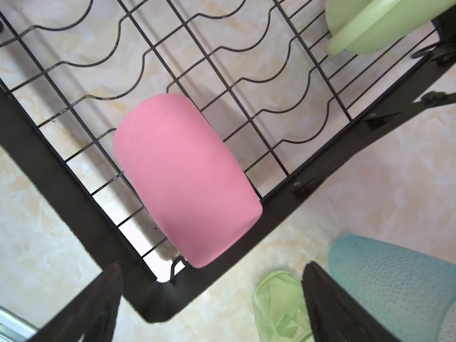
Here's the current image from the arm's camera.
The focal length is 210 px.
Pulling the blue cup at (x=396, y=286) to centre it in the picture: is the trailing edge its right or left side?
right
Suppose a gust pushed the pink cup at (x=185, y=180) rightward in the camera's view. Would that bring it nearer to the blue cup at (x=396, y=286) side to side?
yes
